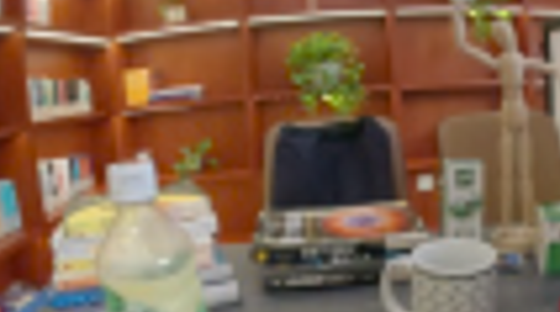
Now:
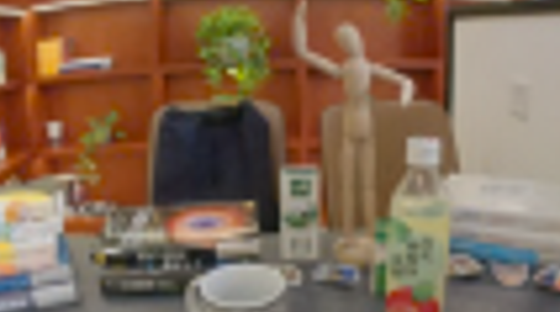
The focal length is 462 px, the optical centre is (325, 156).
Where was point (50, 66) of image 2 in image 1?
[138, 95]
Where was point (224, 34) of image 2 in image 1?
[317, 60]
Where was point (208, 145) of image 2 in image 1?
[328, 159]
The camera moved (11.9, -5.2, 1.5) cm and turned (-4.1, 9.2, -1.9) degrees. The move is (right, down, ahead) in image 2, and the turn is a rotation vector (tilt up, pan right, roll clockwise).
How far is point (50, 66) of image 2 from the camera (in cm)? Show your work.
Same point in image 1: (138, 95)
Lens distortion: too large to triangulate
Depth by eye ≈ 231.8 cm
